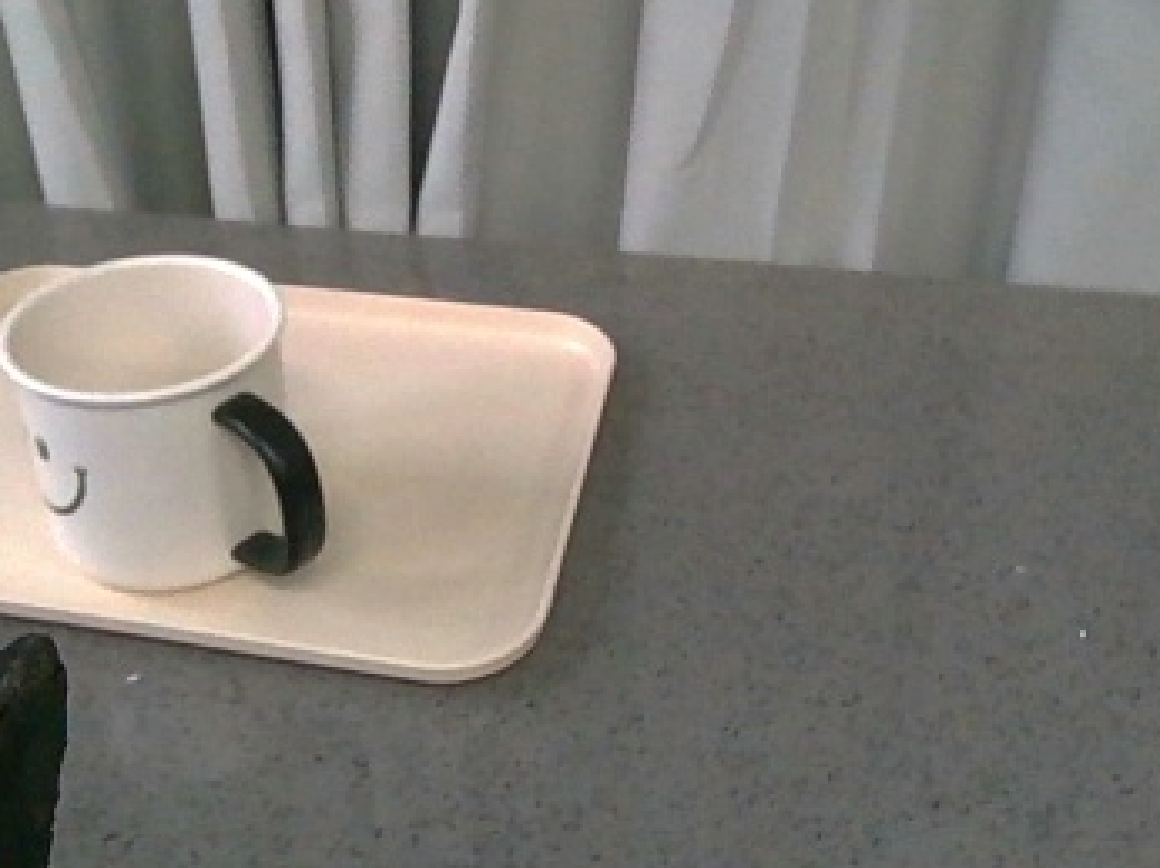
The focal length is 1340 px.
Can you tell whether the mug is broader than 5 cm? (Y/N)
Y
